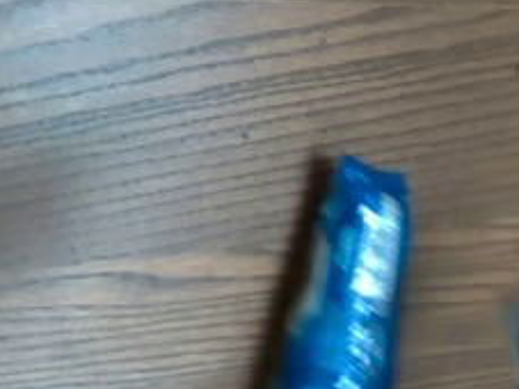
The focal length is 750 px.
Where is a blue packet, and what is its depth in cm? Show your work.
Position in the image: (337, 369)
Edges: (285, 340), (394, 370)
Size in pixels = √((394 − 285)² + (370 − 340)²) = 113 px
Actual size ≈ 5.2 cm
Distance = focal length × actual size / size in pixels = 750 × 5.2 / 113 = 34.5 cm
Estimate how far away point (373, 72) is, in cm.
38.8
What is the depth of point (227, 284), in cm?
36.3
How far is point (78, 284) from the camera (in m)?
0.335
